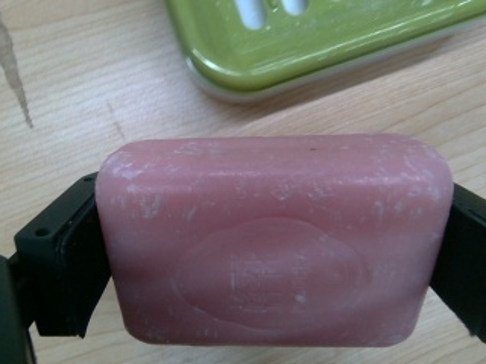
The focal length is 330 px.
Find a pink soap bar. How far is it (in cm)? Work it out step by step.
Location: (272, 232)
Opposite edges: (105, 240), (439, 240)
Size in pixels = 439 - 105 = 334 px
Actual size ≈ 7.6 cm
Depth = focal length · actual size / size in pixels = 330 · 7.6 / 334 = 7.5 cm
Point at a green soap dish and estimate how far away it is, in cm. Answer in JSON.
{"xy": [263, 44], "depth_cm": 13.0}
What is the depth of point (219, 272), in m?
0.076
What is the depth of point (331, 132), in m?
0.143
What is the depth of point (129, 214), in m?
0.071
